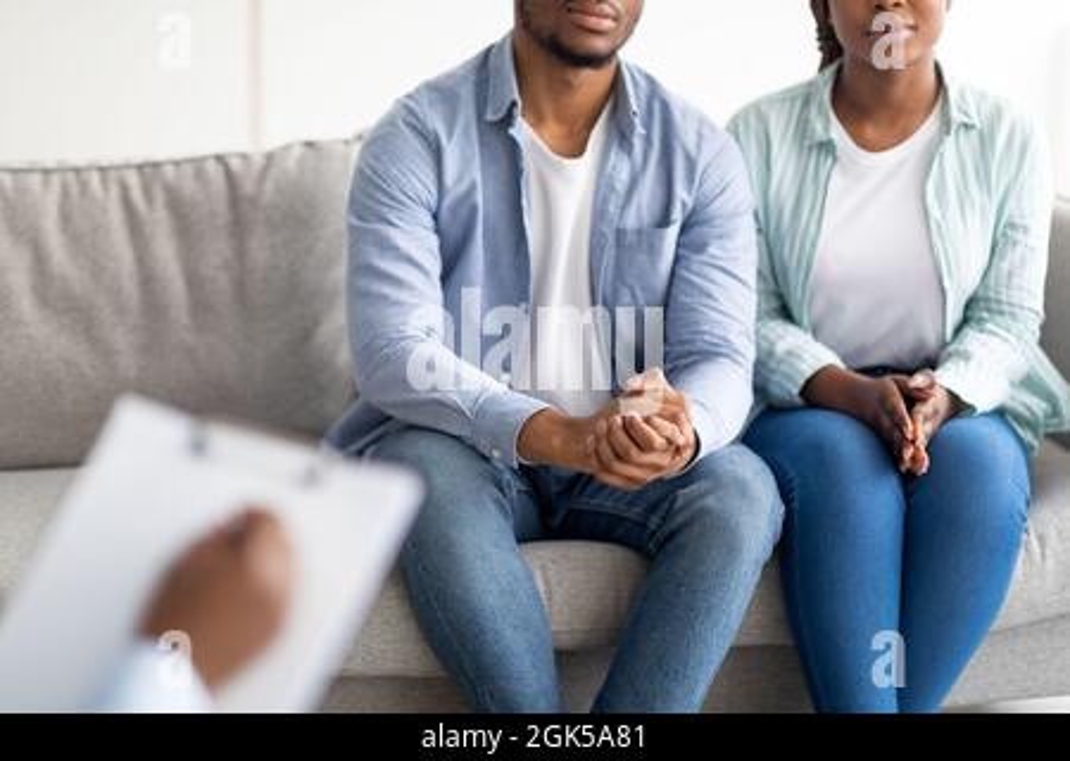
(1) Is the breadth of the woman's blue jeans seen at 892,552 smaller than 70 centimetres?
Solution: yes
